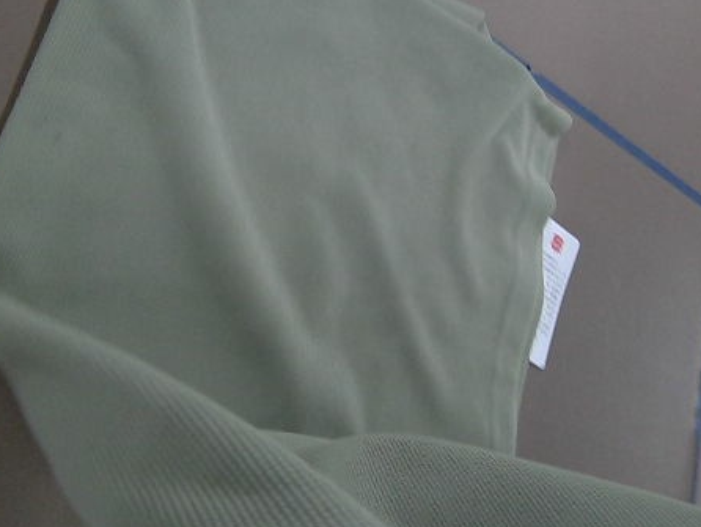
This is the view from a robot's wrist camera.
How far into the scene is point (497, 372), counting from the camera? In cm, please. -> Looks like 48.1 cm.
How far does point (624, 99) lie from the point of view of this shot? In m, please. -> Estimated at 0.590 m.
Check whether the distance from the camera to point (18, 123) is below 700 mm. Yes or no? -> Yes
